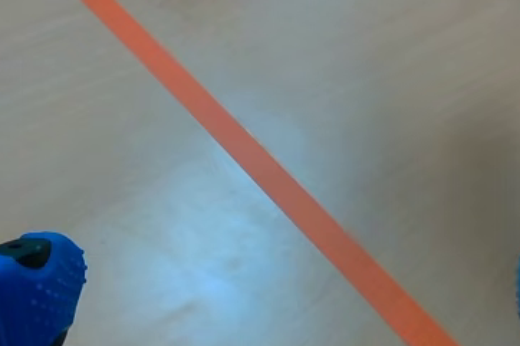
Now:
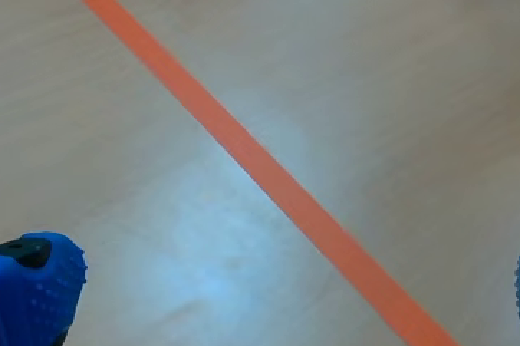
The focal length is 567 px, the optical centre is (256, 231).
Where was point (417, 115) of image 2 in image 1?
[417, 115]
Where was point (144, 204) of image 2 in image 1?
[144, 205]
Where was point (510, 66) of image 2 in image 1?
[511, 66]
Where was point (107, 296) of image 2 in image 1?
[107, 296]
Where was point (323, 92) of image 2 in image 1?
[324, 92]
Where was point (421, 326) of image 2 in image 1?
[421, 326]
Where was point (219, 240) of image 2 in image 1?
[219, 240]
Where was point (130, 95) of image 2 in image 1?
[130, 95]
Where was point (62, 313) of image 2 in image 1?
on the gripper
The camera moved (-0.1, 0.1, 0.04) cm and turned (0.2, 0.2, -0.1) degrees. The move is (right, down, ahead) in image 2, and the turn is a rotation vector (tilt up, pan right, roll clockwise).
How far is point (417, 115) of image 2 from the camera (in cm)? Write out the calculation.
Match in image 1: (417, 115)
Lens distortion: small
Without the rotation = (417, 115) rotated by (-0.2, -0.2, 0.1) degrees = (415, 117)
Shift in x = 415 − 417 = -2 px, too small to triangulate
Estimated depth ≈ 35.1 cm
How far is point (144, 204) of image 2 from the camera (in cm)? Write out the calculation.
Match in image 1: (144, 205)
Lens distortion: small
Without the rotation = (144, 205) rotated by (-0.2, -0.2, 0.1) degrees = (142, 207)
Shift in y = 207 − 204 = 3 px, too small to triangulate
Estimated depth ≈ 30.5 cm
